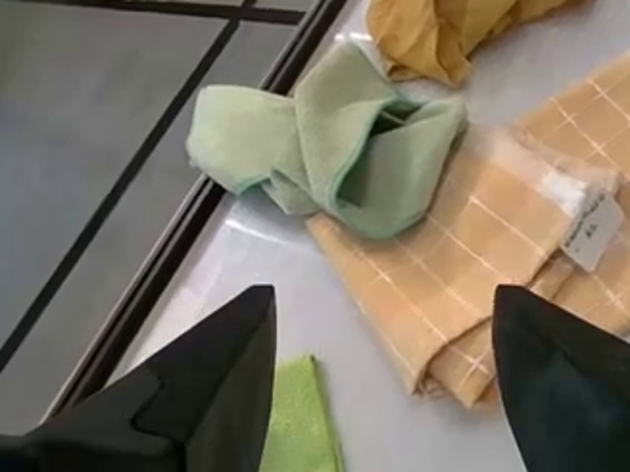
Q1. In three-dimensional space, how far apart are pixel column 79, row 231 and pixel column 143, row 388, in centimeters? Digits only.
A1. 222.9

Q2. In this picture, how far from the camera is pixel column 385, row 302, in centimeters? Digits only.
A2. 44.7

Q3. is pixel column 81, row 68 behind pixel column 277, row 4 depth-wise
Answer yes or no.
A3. yes

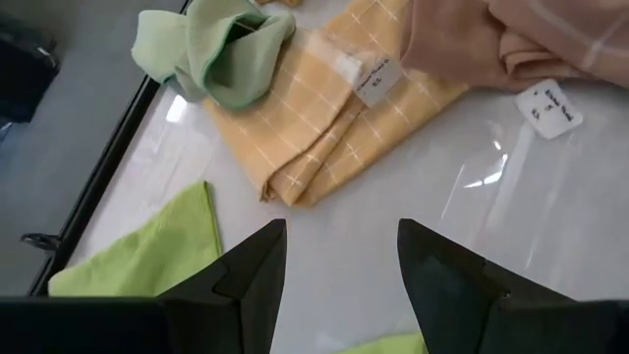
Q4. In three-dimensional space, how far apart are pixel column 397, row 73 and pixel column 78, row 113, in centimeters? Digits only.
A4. 252.0

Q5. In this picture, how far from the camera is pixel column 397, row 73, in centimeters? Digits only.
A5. 34.3

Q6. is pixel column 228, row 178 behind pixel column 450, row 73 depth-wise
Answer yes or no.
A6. yes

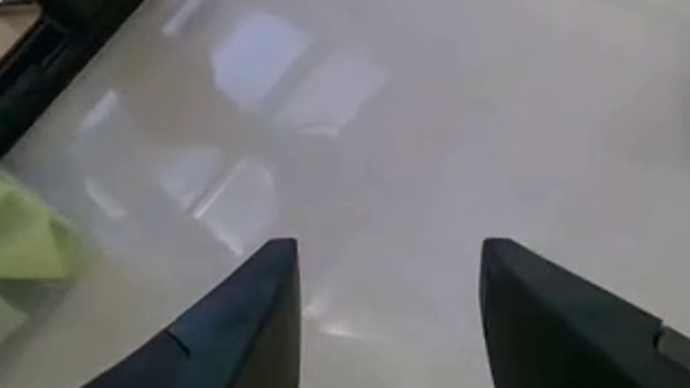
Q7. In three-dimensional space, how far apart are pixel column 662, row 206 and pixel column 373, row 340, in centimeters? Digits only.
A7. 15.2

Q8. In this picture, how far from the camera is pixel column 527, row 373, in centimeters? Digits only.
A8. 8.8

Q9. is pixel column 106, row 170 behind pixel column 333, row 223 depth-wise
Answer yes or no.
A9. yes

